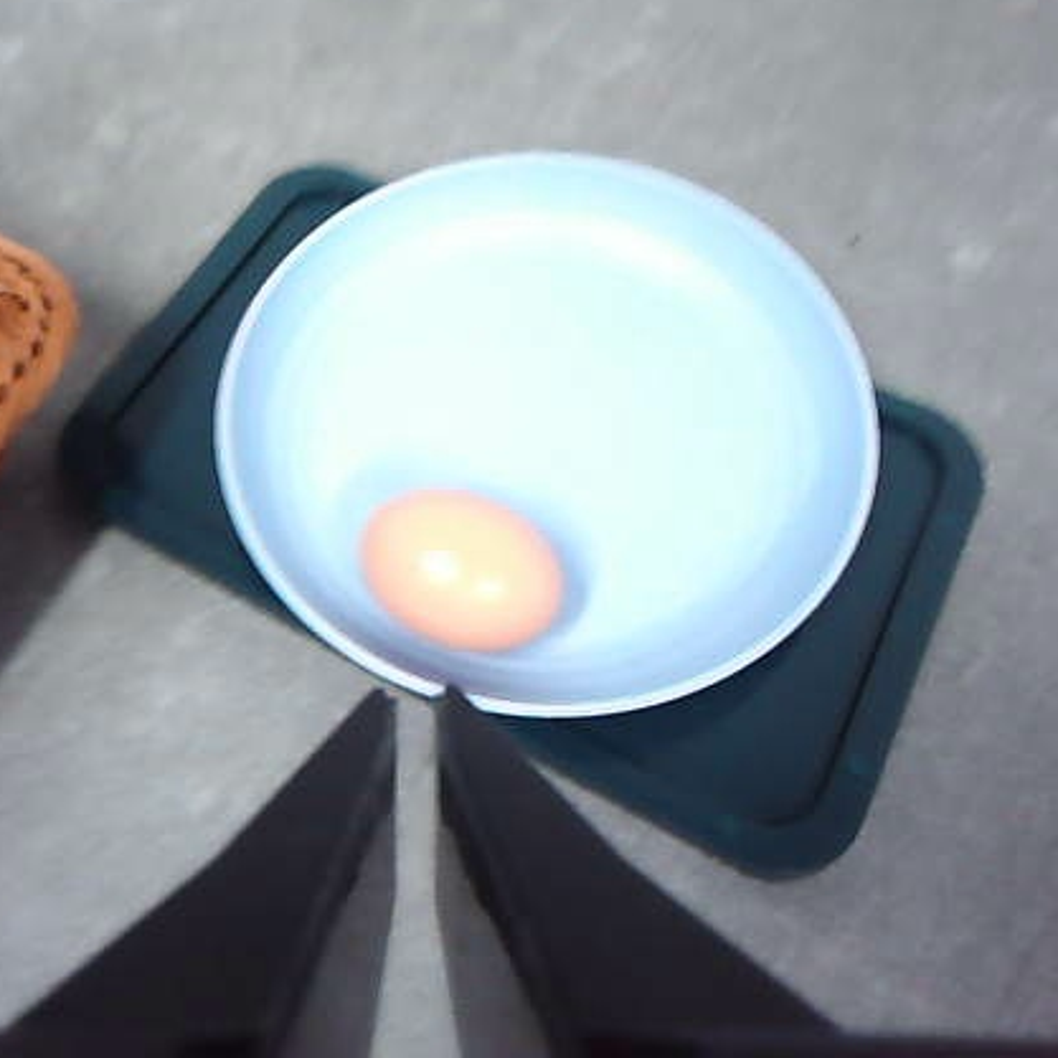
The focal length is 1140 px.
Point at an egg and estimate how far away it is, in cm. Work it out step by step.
Pixel: (465, 569)
Opposite edges: (368, 523), (554, 616)
Apparent size = √((554 − 368)² + (616 − 523)²) = 208 px
Actual size ≈ 5.8 cm
Depth = focal length × actual size ÷ apparent size = 1140 × 5.8 ÷ 208 = 31.8 cm
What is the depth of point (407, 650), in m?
0.324
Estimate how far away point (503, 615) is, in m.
0.311
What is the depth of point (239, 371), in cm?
35.9
